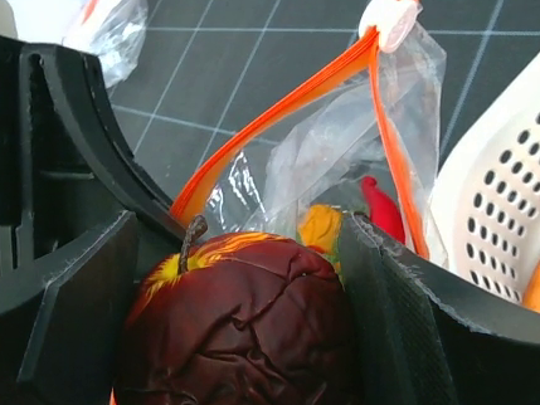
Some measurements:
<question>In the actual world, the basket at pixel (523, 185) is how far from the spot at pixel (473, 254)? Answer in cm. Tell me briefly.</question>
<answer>The distance is about 4.8 cm.</answer>
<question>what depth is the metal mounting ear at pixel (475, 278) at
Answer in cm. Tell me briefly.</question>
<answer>I don't see the metal mounting ear anywhere in the frame.</answer>
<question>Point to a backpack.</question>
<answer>I can't spot any backpack.</answer>
